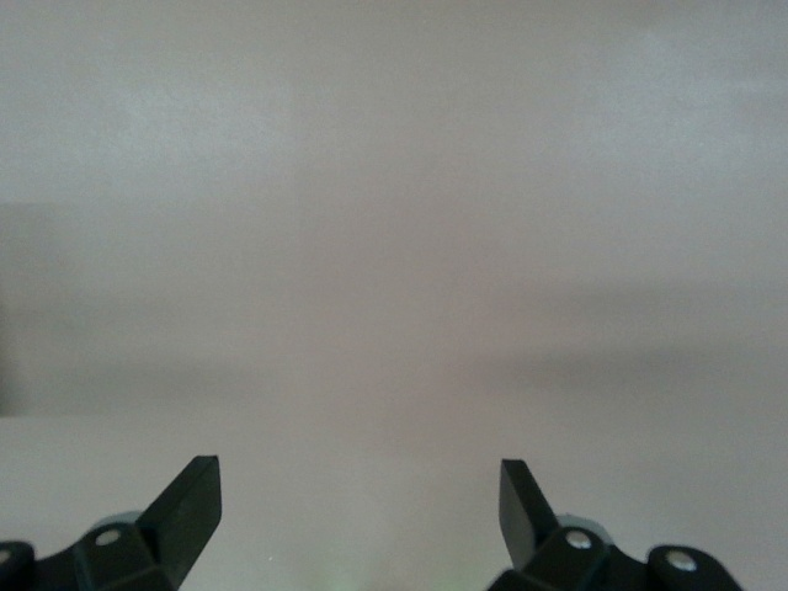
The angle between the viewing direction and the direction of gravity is 12°.
